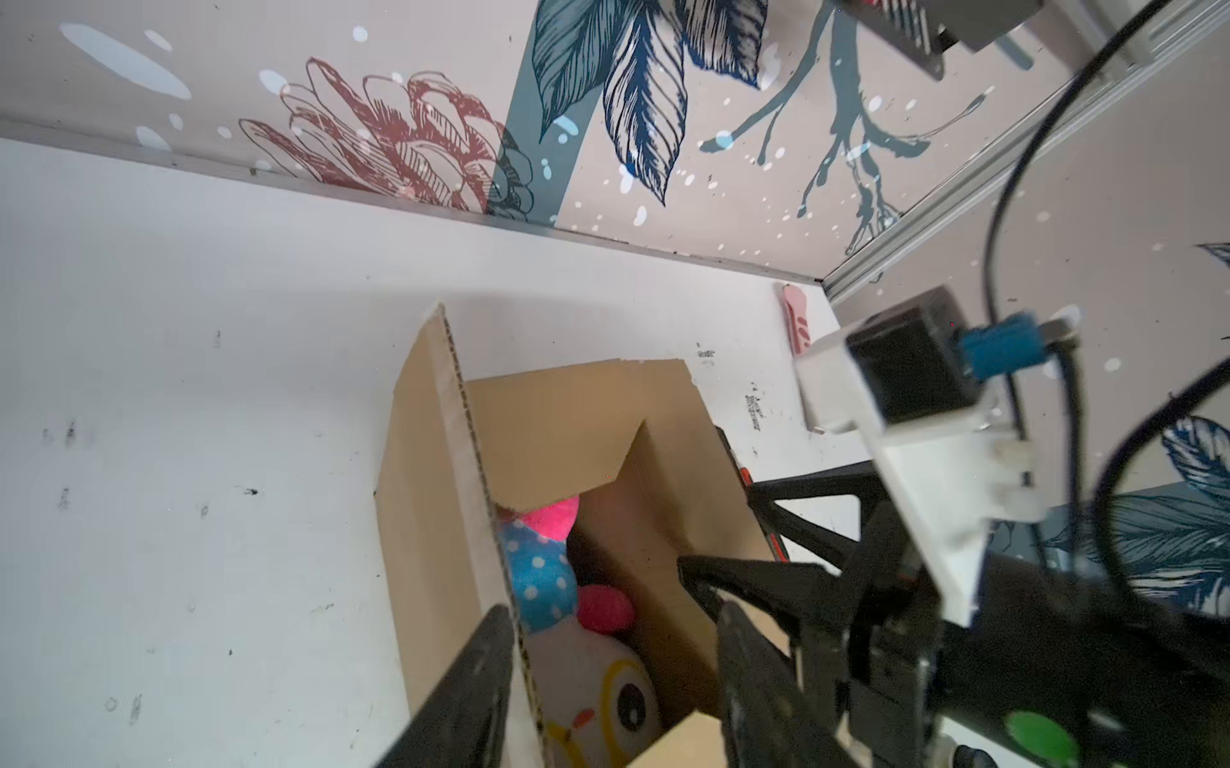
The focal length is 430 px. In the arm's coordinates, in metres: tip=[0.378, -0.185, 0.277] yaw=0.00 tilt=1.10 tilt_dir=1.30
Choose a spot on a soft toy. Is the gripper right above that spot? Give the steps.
Soft toy: pixel (596, 692)
Where the gripper would land: (428, 659)
Offset right in the image ~ 0.077 m
Offset up in the image ~ -0.017 m
Image right, in the arm's axes = (cos(yaw), sin(yaw)) = (cos(0.00), sin(0.00)) = (1.000, 0.000)
Image up, in the arm's axes = (-sin(yaw), cos(yaw)) = (0.000, 1.000)
Move = offset right * image right + offset up * image up = 0.077 * (1.000, 0.000) + (-0.017) * (0.000, 1.000) = (0.077, -0.017) m
New position = tip + move = (0.378, -0.185) + (0.077, -0.017) = (0.455, -0.202) m
Length of the move = sqrt(0.077**2 + (-0.017)**2) = 0.079 m
Lined up (within 0.02 m)? 0.079 >= 0.02, so no
